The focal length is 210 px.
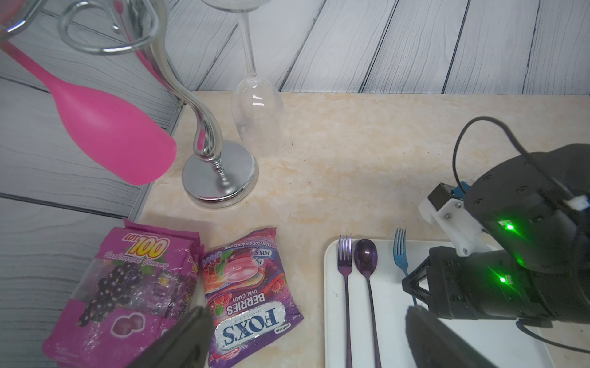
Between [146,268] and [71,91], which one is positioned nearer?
[71,91]

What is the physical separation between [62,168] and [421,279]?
0.558m

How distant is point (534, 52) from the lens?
0.523 m

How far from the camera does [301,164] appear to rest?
44.4 cm

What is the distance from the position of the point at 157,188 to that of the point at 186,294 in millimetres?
233

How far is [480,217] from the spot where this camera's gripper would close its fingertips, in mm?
139

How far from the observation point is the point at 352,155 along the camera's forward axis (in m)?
0.458

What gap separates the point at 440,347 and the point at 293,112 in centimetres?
52.1

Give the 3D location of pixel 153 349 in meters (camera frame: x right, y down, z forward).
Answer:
(-0.047, 0.046, 0.066)

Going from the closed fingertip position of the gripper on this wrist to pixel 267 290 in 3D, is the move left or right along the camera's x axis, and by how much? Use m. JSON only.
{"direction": "left", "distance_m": 0.049}

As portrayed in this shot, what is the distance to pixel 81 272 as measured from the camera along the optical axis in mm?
336

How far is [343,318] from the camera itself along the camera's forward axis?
0.989ft

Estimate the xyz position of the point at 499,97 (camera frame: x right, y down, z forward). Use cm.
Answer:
(54.0, -24.6, 56.1)

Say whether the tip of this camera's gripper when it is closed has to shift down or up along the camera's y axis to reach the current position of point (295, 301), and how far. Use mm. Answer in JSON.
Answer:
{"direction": "down", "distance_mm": 104}

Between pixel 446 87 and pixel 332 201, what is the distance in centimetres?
48.9

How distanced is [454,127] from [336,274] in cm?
45.4

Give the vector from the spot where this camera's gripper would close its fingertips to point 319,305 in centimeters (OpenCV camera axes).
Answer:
(2.7, 10.8, 21.8)

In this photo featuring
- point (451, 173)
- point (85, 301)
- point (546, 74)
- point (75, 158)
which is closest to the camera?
point (85, 301)

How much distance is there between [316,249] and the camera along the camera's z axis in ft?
1.163

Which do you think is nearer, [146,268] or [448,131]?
[146,268]

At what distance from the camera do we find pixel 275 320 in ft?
0.916

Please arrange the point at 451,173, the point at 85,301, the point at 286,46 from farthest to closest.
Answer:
the point at 286,46, the point at 451,173, the point at 85,301

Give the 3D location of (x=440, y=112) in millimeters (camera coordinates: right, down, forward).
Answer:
(358, -196, 529)

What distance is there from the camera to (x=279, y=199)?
1.320ft

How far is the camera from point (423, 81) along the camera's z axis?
0.568 meters

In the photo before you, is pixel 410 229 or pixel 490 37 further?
pixel 490 37

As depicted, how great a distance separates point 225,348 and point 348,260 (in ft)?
0.676
